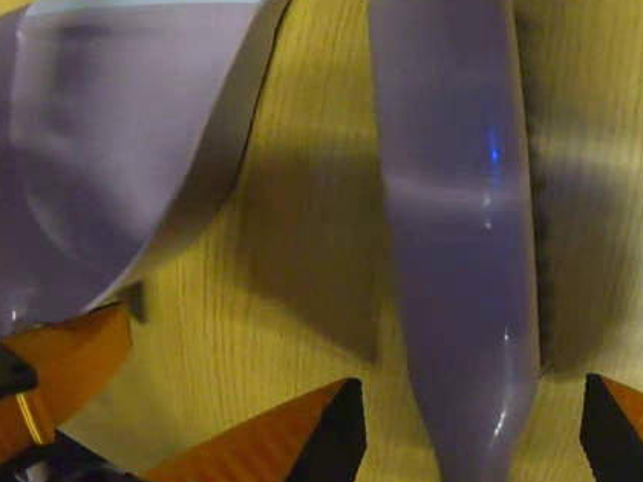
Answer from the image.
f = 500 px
(1) what depth is point (181, 271) at
Solution: The depth of point (181, 271) is 220 mm.
(2) Point (325, 103) vs point (535, 208): is the first one nearer the camera? (yes/no)
Solution: No
(3) please estimate depth for point (270, 348)
Solution: The camera is separated from point (270, 348) by 209 mm.
(4) Is it point (159, 368) or point (349, 329) that's closer to the camera?
Solution: Looking at point (159, 368) and point (349, 329), the camera sits closer to point (349, 329).
